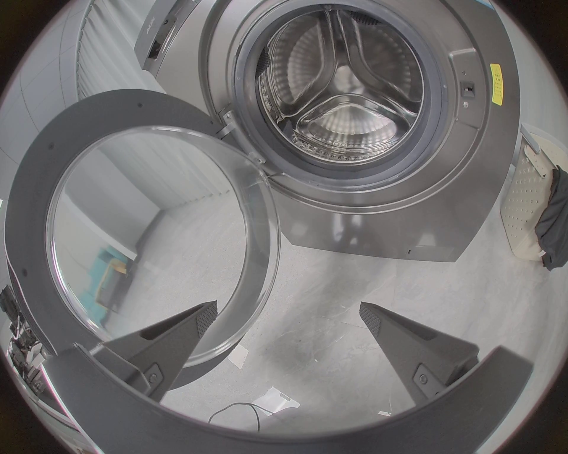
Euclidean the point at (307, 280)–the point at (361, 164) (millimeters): 421
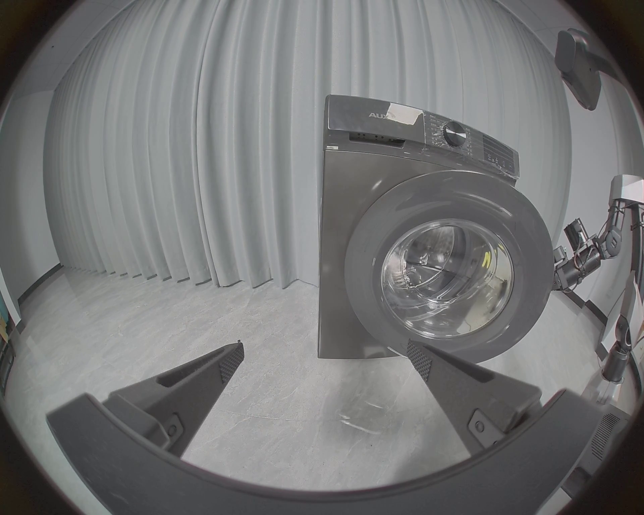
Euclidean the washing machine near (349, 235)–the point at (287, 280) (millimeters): 737
